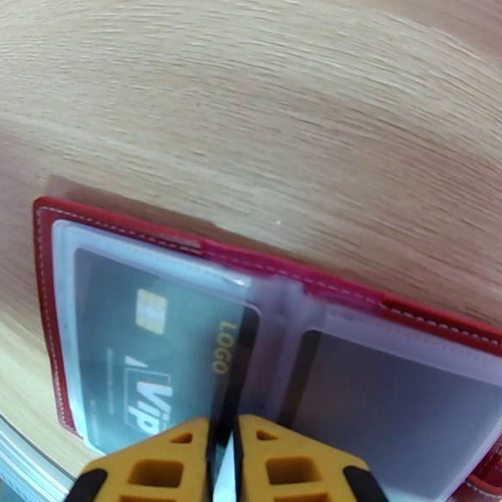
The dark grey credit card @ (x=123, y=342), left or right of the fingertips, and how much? Estimate: 3.0 centimeters left.
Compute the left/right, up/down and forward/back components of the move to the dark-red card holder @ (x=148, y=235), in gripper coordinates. Move 2.0 centimeters left, 4.8 centimeters up and 2.3 centimeters forward.
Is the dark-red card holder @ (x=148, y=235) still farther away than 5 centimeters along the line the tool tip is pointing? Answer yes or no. No
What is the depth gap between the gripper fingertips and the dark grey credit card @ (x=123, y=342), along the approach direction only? Around 1.8 centimeters to go.
